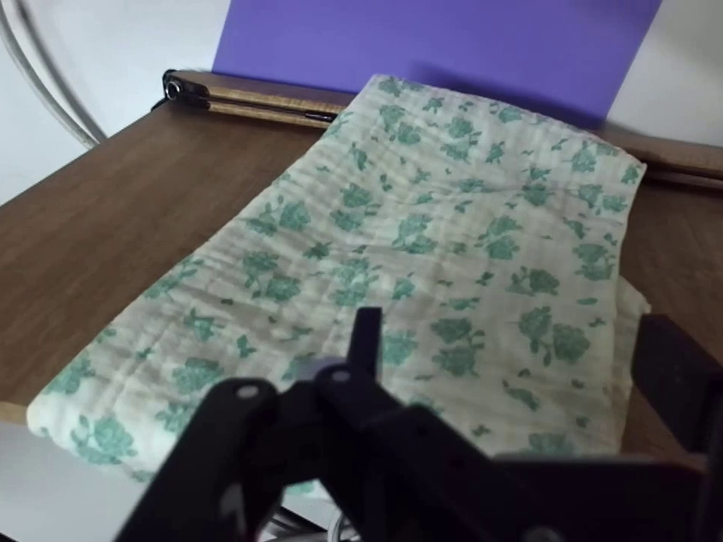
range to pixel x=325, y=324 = 7.7 in.
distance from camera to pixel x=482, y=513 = 2.8 in.
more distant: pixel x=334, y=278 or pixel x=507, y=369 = Pixel x=334, y=278.
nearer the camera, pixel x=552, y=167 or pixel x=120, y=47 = Pixel x=552, y=167.
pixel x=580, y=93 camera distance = 13.8 in.
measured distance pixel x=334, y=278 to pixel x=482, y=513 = 5.8 in.
